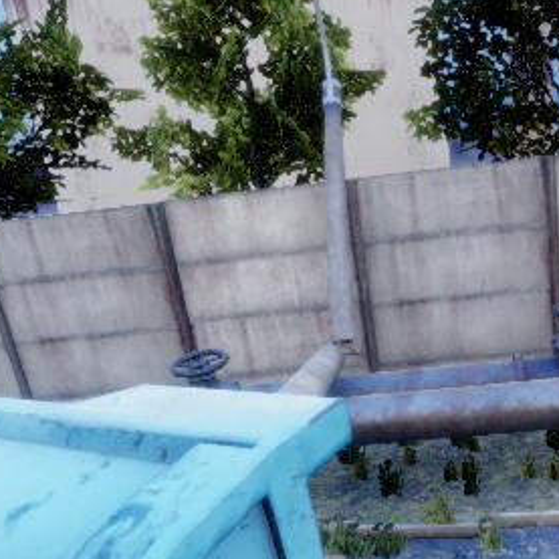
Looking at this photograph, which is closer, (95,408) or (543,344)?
(95,408)

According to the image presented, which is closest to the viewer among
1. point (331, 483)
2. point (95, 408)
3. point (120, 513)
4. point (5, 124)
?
point (120, 513)

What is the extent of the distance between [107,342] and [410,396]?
574 cm

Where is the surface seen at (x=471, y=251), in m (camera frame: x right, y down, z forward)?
(2.86, -0.43, 9.44)

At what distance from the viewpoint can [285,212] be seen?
10.1 meters

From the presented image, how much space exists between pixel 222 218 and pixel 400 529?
5.65 meters

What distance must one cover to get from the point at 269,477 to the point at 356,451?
6.83m

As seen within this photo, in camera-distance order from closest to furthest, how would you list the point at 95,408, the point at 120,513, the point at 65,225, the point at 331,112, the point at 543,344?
the point at 120,513 → the point at 95,408 → the point at 543,344 → the point at 331,112 → the point at 65,225

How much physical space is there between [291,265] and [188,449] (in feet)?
25.8

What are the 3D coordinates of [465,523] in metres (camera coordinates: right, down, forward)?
(1.89, 2.52, 6.18)

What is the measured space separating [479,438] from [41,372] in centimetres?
721

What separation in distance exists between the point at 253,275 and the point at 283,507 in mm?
8352

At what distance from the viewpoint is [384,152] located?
79.2 meters

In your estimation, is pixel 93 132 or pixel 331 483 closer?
pixel 331 483

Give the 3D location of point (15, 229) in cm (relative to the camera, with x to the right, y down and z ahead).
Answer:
(-382, -64, 1111)

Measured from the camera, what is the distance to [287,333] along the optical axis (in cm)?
1039

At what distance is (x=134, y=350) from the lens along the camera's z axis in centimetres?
1104

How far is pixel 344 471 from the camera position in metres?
8.44

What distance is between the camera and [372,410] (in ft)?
23.4

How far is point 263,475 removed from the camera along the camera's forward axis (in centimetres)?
202

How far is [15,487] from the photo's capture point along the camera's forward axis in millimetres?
2654

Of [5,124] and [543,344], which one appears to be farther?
[5,124]

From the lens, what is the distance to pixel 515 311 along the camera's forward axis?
9385 millimetres
